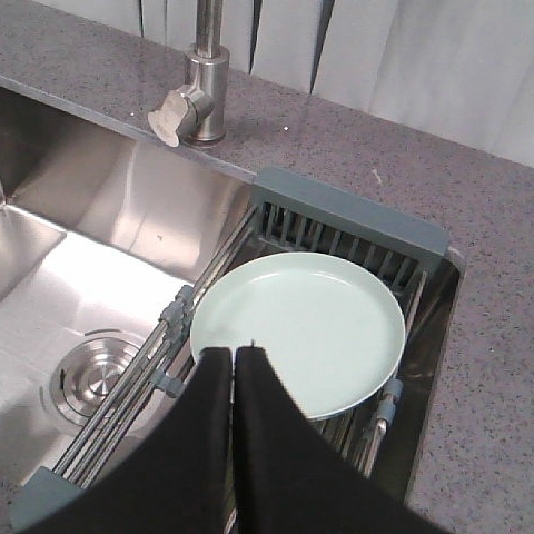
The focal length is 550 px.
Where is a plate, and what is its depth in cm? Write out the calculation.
Pixel: (326, 322)
Edges: (217, 281), (392, 372)
Size in pixels = sqrt((392 - 217)^2 + (372 - 281)^2) = 197 px
Actual size ≈ 17.5 cm
Depth = focal length * actual size / size in pixels = 550 * 17.5 / 197 = 48.9 cm
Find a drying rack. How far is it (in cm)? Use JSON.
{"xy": [296, 214], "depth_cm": 54.2}
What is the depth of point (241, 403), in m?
0.09
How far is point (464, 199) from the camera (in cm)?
55.4
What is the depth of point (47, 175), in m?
0.69
